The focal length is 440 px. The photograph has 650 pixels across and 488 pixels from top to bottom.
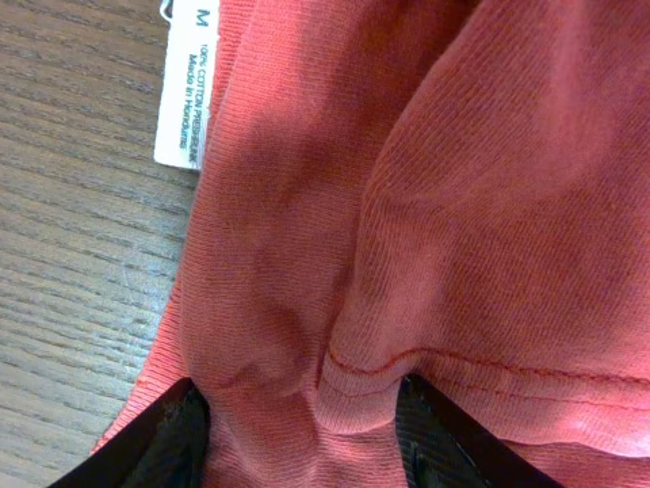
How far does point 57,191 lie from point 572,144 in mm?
99

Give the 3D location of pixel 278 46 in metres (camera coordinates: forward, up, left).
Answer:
(0.075, 0.034, 0.008)

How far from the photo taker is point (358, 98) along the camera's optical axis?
7.8cm

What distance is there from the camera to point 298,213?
83 millimetres

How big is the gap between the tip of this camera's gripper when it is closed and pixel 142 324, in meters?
0.038

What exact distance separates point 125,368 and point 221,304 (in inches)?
1.33

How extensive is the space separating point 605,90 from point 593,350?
1.95 inches

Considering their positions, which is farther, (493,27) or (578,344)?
(578,344)

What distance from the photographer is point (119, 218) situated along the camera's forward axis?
0.089 meters

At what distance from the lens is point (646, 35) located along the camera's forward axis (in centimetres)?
7.6

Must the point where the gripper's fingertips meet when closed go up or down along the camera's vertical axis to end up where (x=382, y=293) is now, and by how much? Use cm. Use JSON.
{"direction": "up", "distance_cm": 2.5}

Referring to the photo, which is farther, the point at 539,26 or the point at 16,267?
the point at 16,267

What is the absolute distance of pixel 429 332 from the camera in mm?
90

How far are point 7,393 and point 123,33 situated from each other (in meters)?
0.086

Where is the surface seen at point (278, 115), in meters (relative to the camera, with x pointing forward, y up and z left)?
(0.078, 0.023, 0.008)

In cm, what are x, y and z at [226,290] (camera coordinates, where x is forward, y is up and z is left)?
(8.3, -0.9, 1.9)

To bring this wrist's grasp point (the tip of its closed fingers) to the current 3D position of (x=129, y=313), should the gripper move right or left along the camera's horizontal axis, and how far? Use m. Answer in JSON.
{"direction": "left", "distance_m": 0.037}

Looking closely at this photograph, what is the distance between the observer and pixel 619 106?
0.080 metres

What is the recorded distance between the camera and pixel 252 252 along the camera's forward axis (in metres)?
0.084

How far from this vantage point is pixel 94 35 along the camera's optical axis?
0.079 meters

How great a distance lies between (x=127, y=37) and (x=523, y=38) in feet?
0.225

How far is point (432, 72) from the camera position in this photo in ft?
0.232

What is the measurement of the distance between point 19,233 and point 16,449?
0.056m

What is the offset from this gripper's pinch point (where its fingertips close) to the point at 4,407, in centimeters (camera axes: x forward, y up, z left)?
(0.5, -0.5, 7.1)
